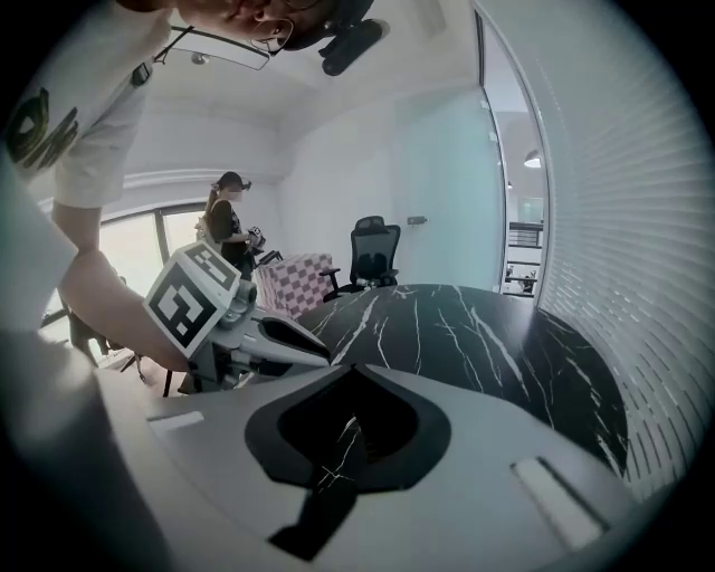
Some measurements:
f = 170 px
Which is closest to the camera between the spot at pixel (353,203) and the spot at pixel (374,220)? the spot at pixel (374,220)
In this picture, how far from the camera is the spot at pixel (461,202)? around 1.34 m
What depth would a depth sensor at the camera report for the spot at pixel (370,327)? around 0.43 m
How much distance separates the camera from the spot at pixel (342,302)? around 0.61 m
Say which is more distant from the camera: the spot at pixel (294,260) or the spot at pixel (327,188). the spot at pixel (327,188)
